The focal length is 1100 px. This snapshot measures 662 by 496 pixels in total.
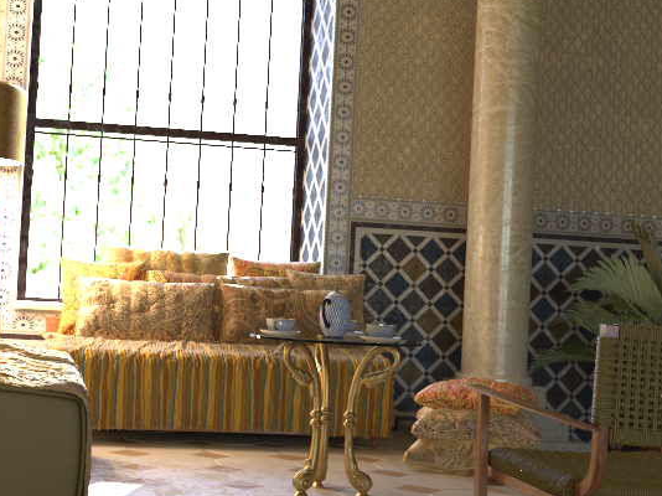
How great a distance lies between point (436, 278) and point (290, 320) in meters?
3.95

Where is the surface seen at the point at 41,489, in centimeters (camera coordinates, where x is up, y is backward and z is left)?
(-114, -510, 137)

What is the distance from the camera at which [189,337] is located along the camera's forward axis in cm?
916

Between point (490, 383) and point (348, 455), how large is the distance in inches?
72.8

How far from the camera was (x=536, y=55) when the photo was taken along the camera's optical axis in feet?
32.6

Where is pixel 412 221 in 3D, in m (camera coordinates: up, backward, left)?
(0.25, -10.52, -0.76)

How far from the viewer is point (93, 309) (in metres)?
8.96

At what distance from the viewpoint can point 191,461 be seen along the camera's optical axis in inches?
307

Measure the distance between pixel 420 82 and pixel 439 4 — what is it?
78cm

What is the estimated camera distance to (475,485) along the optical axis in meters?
4.58

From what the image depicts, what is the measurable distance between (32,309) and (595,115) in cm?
573

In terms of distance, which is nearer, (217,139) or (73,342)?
(73,342)

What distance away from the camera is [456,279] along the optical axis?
34.9 feet

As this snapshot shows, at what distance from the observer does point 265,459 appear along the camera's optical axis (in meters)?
8.13

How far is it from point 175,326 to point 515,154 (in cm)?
333

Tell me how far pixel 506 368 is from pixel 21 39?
5.18 meters

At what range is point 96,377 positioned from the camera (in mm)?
8394

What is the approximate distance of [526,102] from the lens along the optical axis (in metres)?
9.86

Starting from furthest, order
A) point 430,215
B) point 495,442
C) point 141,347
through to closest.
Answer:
1. point 430,215
2. point 141,347
3. point 495,442

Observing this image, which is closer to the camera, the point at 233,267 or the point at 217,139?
the point at 233,267

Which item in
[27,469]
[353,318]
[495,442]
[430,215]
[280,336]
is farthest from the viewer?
[430,215]

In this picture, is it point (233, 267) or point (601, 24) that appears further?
point (601, 24)

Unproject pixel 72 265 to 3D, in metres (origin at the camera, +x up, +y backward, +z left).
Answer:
(-0.15, -9.25, 2.21)
